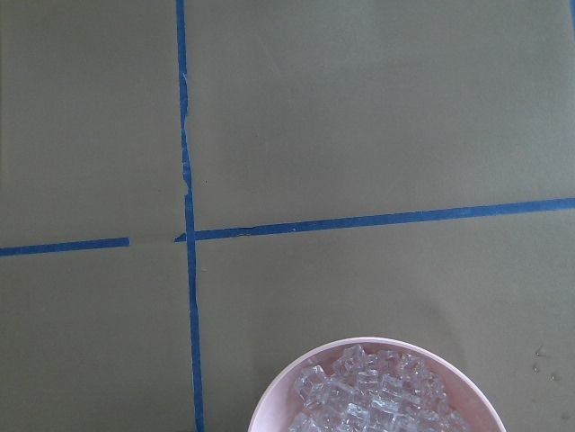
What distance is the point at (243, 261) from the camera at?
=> 17.3 inches
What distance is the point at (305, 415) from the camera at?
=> 15.0 inches
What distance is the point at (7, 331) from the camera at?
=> 19.0 inches
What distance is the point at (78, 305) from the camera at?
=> 18.5 inches
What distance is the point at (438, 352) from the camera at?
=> 15.7 inches
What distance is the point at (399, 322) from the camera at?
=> 16.0 inches
